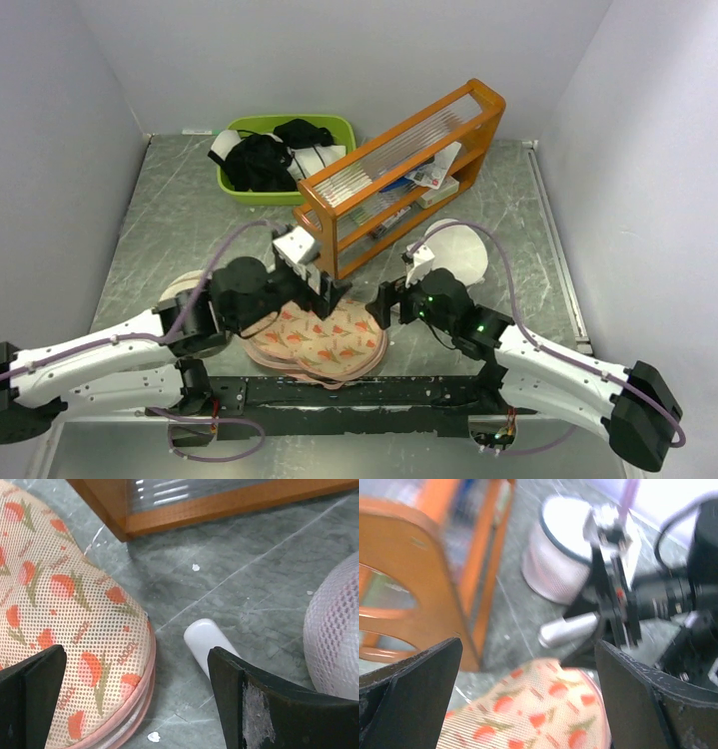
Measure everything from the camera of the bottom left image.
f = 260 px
<question>Is the arm lined up on the laundry bag at x=27, y=597, give or take 5 cm?</question>
<answer>no</answer>
<question>What's the camera depth reading for the laundry bag at x=27, y=597? Reply in plain English.</question>
<answer>Its depth is about 24.2 cm.</answer>
